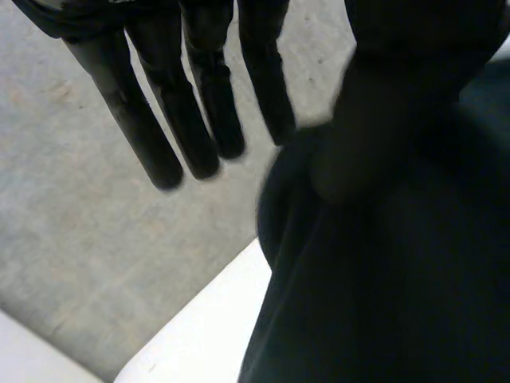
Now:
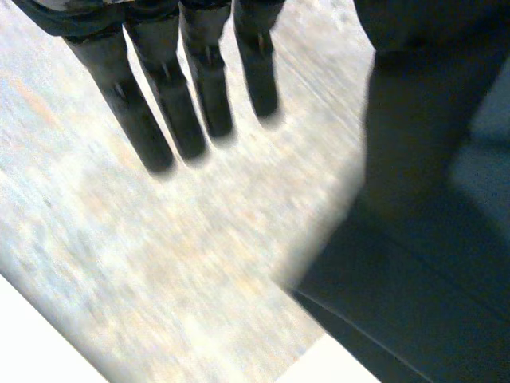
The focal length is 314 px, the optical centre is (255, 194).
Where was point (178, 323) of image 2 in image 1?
[84, 263]
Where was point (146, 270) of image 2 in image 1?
[48, 215]
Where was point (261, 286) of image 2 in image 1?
[164, 229]
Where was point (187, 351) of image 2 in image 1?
[93, 287]
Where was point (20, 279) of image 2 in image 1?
out of view
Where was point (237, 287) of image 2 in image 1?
[141, 230]
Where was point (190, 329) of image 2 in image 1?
[95, 268]
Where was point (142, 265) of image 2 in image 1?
[44, 210]
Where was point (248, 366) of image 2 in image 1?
[151, 297]
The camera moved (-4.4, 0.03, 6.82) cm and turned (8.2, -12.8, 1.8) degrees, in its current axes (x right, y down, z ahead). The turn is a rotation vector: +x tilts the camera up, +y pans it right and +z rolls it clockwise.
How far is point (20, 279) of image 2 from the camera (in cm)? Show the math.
In image 1: out of view, so can't triangulate
Depth ≈ 49.4 cm
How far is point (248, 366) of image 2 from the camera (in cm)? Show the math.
In image 1: (151, 297)
Lens distortion: small
Without the rotation = (151, 297) rotated by (-8.2, 12.8, -1.8) degrees = (225, 346)
Disparity in x = 225 - 248 = -23 px
Pixels from centre = 225 - 255 = -30 px
Depth = (focal length · move right - pixels from centre · move ahead) / disparity = (314 · (-4.4) - (-30) · 6.82) / (-23) = (-1381.6 - (-204.6)) / (-23) = -1177 / (-23) = 51.2 cm
